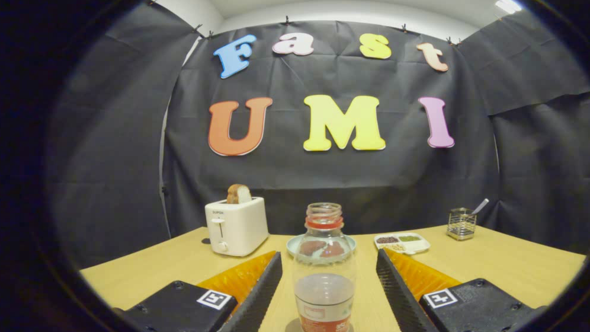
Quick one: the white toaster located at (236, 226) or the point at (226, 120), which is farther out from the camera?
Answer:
point at (226, 120)
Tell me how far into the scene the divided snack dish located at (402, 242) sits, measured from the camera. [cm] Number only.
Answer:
45.2
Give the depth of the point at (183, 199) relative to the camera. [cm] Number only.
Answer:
82.0
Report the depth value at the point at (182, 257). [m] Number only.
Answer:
0.393
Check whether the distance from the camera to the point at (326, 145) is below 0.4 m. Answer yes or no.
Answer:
no
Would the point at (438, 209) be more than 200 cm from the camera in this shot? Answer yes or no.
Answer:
no
